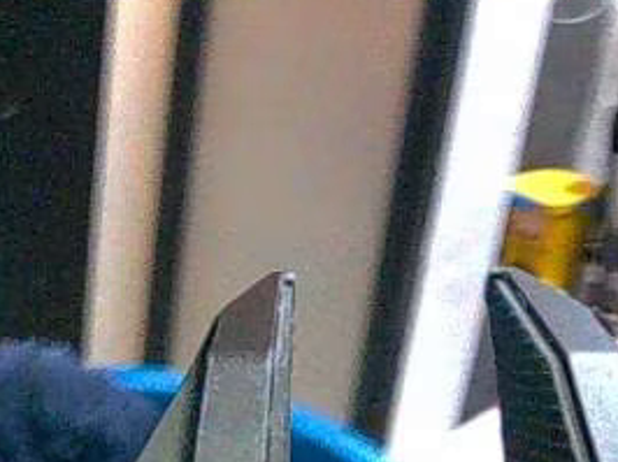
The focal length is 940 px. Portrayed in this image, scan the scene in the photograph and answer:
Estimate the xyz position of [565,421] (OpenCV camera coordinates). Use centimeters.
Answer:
(2.2, 1.7, 8.4)

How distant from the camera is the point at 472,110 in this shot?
1.186 m

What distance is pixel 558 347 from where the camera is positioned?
91 millimetres

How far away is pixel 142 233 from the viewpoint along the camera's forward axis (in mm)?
1026

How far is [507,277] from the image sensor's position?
111mm

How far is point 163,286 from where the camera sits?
3.470 ft

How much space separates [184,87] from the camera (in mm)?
989

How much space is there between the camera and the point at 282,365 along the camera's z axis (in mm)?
90

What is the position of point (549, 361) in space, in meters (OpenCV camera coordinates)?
(0.023, 0.012, 0.090)

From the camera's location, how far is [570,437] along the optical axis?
82mm

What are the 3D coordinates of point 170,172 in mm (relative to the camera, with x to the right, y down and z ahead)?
(-150, -63, 1012)

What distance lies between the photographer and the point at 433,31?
1109 mm
